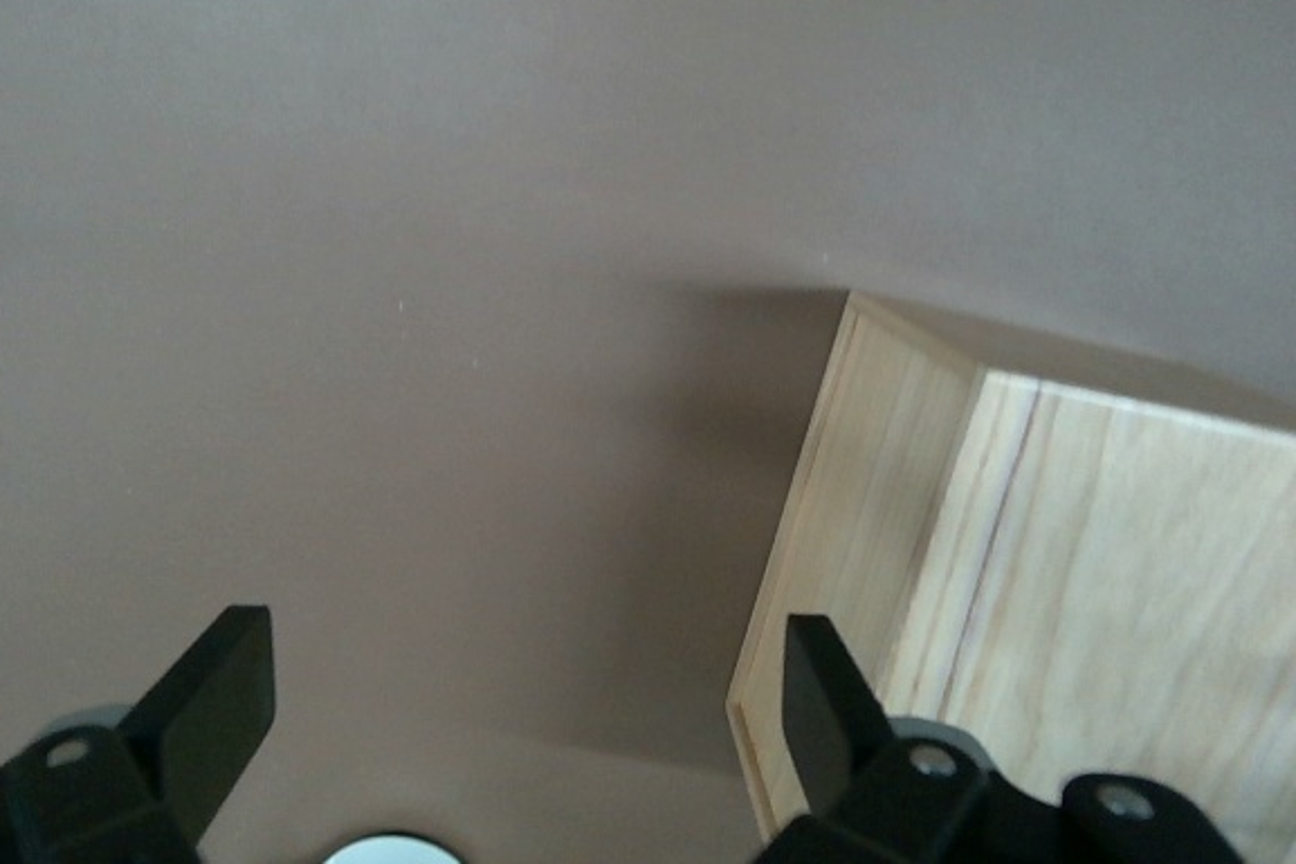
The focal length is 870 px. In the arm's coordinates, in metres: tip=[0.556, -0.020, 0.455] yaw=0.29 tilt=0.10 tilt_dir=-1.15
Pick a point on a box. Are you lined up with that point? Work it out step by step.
Box: at (1050, 598)
Where the gripper would land: (561, 300)
Gap right in the picture: about 0.250 m
Gap up in the picture: about -0.127 m
Picture right, in the arm's axes = (cos(yaw), sin(yaw)) = (cos(0.29), sin(0.29)) = (0.958, 0.286)
Picture up, in the arm's axes = (-sin(yaw), cos(yaw)) = (-0.286, 0.958)
Move = gap right * picture right + gap up * picture up = 0.250 * (0.958, 0.286) + (-0.127) * (-0.286, 0.958) = (0.276, -0.050) m
New position = tip + move = (0.556, -0.020) + (0.276, -0.050) = (0.832, -0.070) m
Distance to move = sqrt(0.276^2 + (-0.050)^2) = 0.280 m
Lined up (within 0.02 m)? 0.280 >= 0.02, so no
